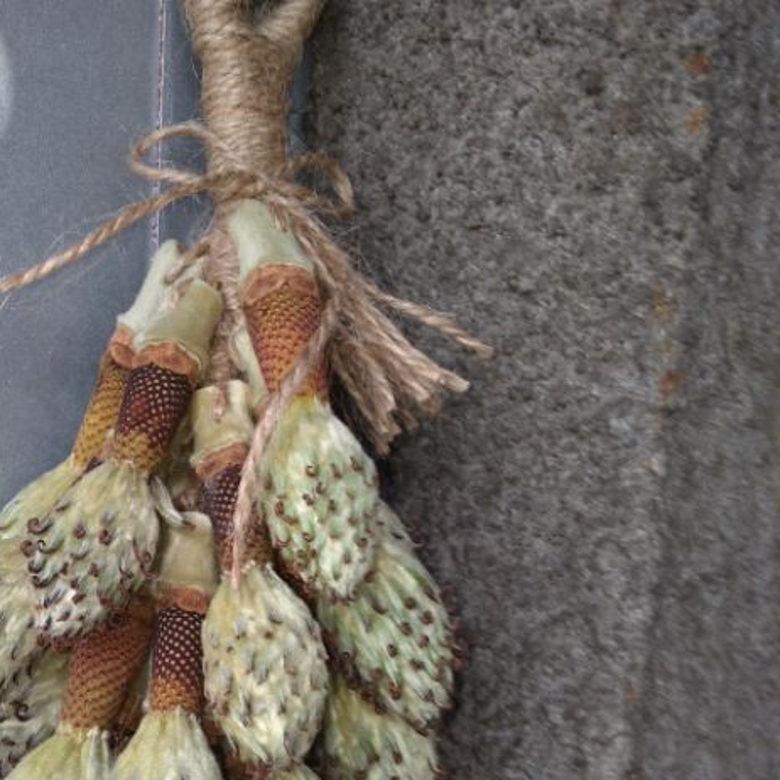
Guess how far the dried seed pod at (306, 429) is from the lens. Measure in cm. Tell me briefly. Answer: 48.7 cm from the camera.
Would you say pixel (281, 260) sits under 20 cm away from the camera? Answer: nope
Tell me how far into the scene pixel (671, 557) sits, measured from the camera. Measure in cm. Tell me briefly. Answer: Around 51.1 cm.
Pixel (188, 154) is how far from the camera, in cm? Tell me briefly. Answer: The depth is 58.2 cm.
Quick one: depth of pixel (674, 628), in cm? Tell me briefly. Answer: The depth is 51.3 cm.
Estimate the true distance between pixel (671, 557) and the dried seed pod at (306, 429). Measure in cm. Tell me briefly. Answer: About 10.4 cm, straight-line.
